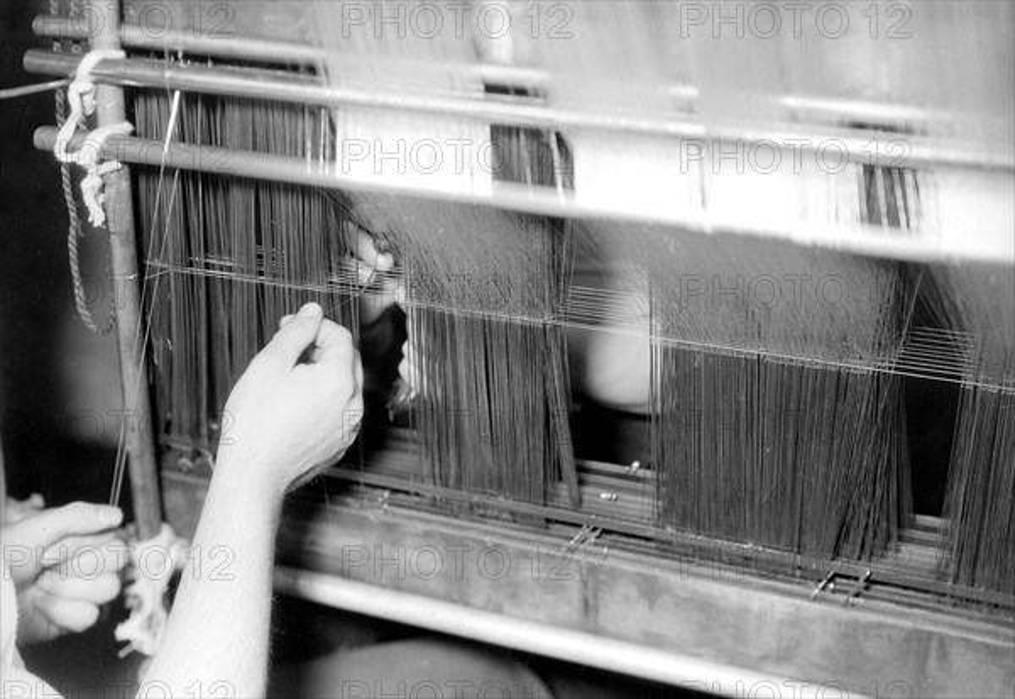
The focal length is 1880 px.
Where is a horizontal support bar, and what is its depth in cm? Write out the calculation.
Position in the image: (466, 70)
Edges: (32, 29), (946, 117)
Size in the image = √((946 - 32)² + (117 - 29)²) = 918 px
True size ≈ 72.0 cm
Distance from the camera = focal length · true size / size in the image = 1880 · 72.0 / 918 = 147.5 cm
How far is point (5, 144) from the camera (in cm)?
160.0
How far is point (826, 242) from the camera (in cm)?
134.7
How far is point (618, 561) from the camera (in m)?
1.595
